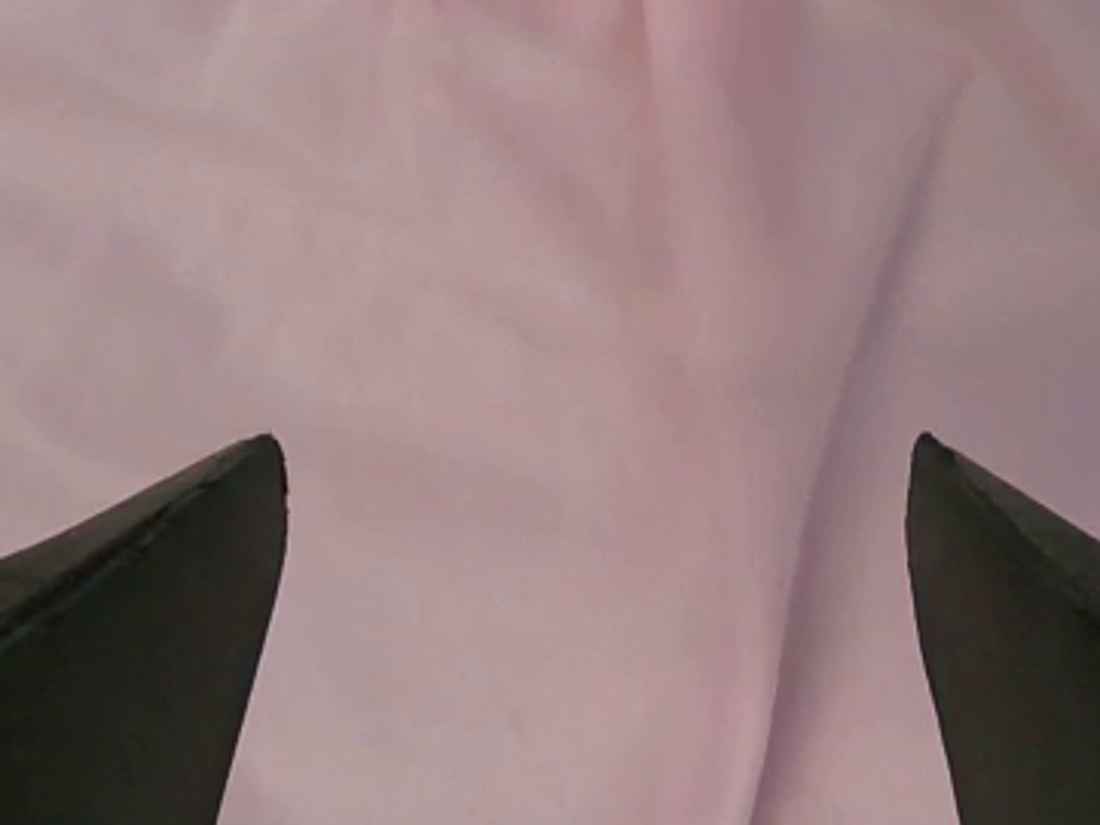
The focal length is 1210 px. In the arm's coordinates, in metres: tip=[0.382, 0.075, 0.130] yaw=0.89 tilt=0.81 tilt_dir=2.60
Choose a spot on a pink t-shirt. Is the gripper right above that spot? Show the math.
Pink t-shirt: at (685, 56)
Going straight down, the gripper lands at: (695, 367)
Offset right in the image ≈ -0.002 m
Offset up in the image ≈ 0.068 m
Image right, in the arm's axes = (cos(yaw), sin(yaw)) = (cos(0.89), sin(0.89)) = (0.629, 0.777)
Image up, in the arm's axes = (-sin(yaw), cos(yaw)) = (-0.777, 0.629)
Move = offset right * image right + offset up * image up = -0.002 * (0.629, 0.777) + 0.068 * (-0.777, 0.629) = (-0.054, 0.041) m
Goal = tip + move = (0.382, 0.075) + (-0.054, 0.041) = (0.328, 0.116) m
Distance to move = sqrt((-0.054)^2 + 0.041^2) = 0.068 m
Lined up (within 0.02 m)? 0.068 >= 0.02, so no
